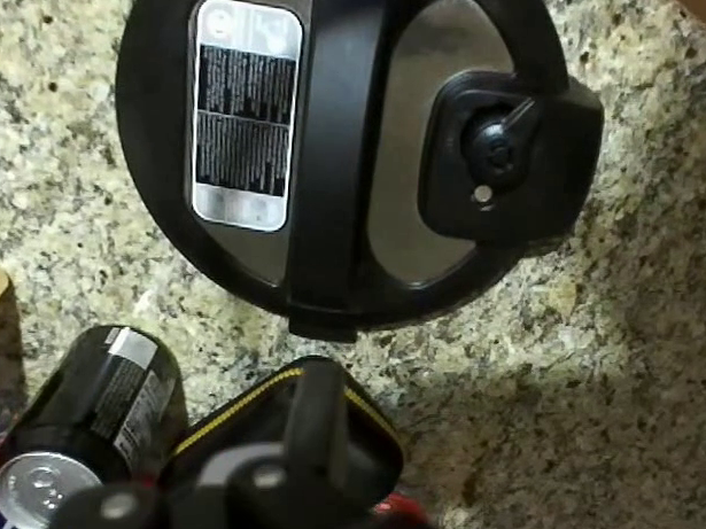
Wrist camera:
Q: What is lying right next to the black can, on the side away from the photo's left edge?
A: A black item with yellow edging
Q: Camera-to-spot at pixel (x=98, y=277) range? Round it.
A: Approximately 50cm.
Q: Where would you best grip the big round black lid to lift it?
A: Grip it by the raised bar that runs across its middle.
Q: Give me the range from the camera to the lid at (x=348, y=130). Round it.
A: It's about 39cm away.
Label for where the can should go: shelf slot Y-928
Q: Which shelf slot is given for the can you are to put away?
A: Y-928
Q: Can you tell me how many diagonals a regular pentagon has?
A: Five
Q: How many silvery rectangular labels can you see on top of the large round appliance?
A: There is one silvery label on it.
